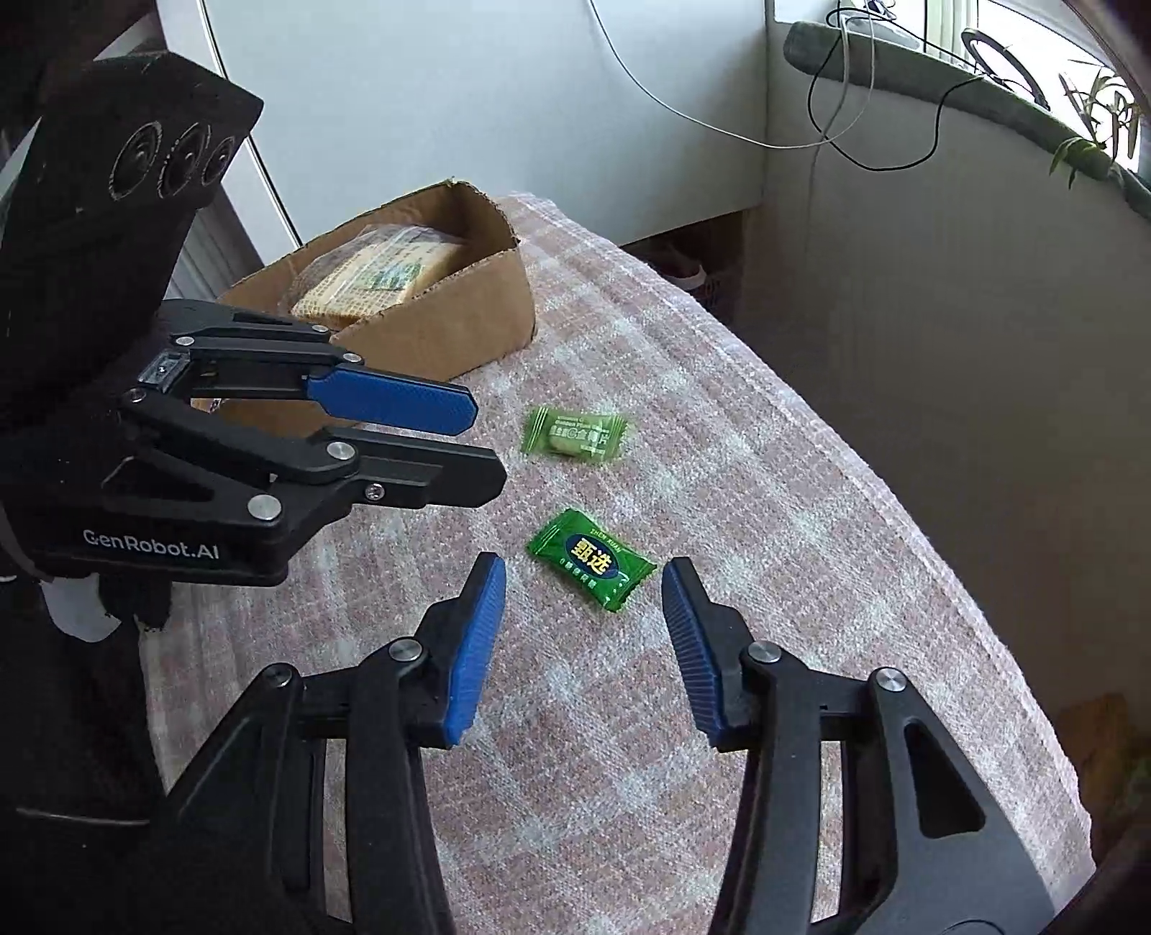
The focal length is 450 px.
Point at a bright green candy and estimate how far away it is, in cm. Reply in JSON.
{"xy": [573, 544], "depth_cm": 17.0}
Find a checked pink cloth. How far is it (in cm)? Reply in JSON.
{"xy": [585, 810], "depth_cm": 11.7}
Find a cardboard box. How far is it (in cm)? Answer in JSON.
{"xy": [477, 316], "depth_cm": 21.2}
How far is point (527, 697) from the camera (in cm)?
14.4
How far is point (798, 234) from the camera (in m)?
0.520
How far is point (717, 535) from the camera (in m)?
0.170
